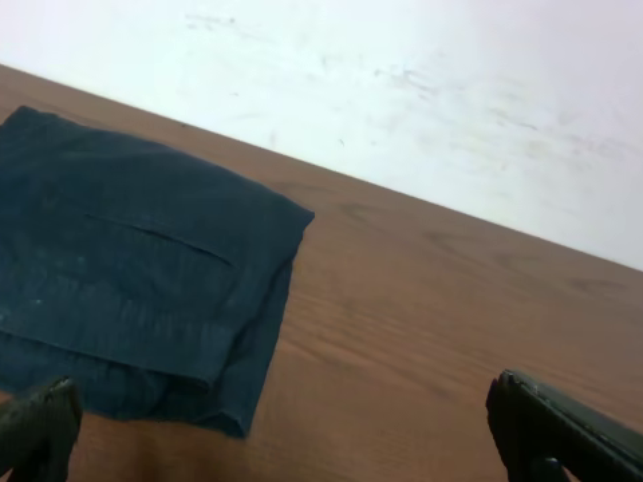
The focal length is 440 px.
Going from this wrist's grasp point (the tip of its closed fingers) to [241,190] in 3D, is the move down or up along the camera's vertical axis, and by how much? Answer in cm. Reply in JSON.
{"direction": "up", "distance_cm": 7.8}

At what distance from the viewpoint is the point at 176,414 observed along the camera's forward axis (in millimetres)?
235

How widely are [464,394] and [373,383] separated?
7.6cm

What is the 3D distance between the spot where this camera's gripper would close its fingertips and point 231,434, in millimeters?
172

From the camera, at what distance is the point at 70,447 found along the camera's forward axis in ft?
0.291

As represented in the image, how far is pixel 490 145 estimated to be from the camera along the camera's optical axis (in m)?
0.572

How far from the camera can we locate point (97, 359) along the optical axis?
226 millimetres

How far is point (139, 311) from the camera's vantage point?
252 mm

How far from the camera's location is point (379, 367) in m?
0.330

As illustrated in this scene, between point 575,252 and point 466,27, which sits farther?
point 575,252

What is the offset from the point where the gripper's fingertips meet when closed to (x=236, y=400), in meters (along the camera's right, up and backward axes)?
(-0.041, -0.060, -0.156)

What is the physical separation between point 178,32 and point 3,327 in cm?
41.7

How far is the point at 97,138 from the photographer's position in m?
0.362

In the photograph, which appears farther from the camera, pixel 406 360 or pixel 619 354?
pixel 619 354

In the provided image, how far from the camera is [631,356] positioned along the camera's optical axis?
0.462m

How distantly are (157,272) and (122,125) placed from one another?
0.315 m

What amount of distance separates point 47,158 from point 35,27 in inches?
12.77

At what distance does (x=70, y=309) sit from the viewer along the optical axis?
23.7cm

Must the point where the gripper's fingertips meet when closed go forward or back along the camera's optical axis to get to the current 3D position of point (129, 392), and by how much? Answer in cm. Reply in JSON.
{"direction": "forward", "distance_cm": 13.2}

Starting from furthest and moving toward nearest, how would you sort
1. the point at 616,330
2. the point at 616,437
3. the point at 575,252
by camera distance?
the point at 575,252 > the point at 616,330 > the point at 616,437

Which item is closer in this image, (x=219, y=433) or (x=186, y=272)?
(x=219, y=433)

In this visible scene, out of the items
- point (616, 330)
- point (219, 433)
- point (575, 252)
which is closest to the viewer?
point (219, 433)

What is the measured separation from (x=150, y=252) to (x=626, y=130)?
57.5 centimetres

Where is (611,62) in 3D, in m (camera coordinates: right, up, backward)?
(0.327, 0.203, -0.518)

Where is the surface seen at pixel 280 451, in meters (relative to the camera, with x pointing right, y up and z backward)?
(-0.024, -0.122, -0.248)

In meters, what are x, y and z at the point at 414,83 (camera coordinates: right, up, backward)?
(0.111, 0.190, -0.535)

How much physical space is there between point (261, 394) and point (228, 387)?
1.15 inches
